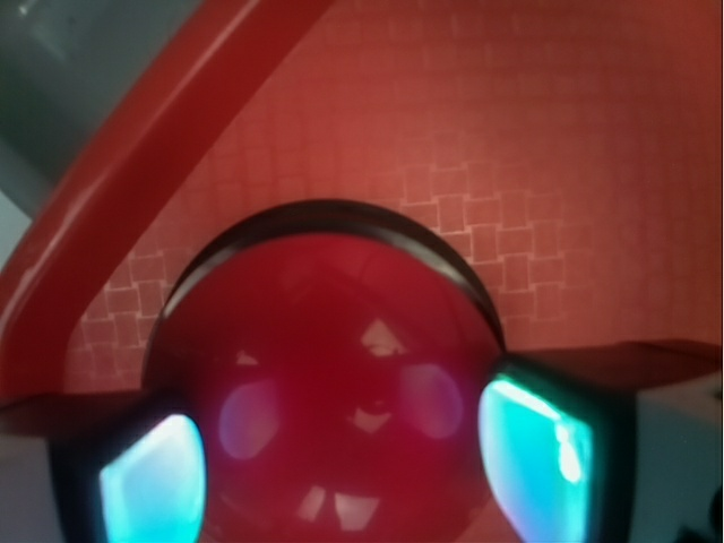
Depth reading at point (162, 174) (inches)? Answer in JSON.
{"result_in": 3.5}
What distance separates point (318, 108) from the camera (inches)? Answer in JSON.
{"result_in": 3.7}
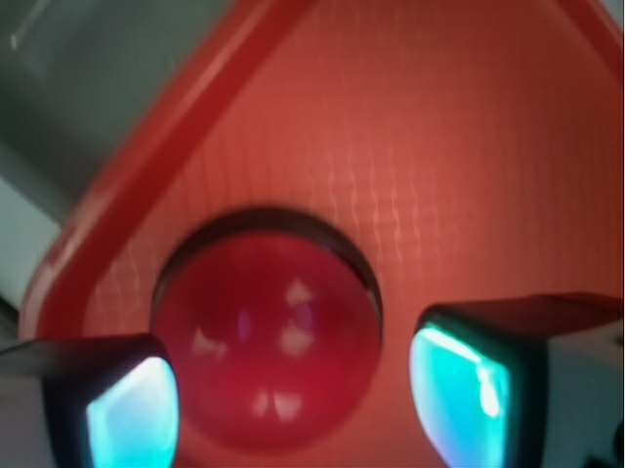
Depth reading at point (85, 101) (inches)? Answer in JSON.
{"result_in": 4.8}
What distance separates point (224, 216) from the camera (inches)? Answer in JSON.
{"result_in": 4.7}
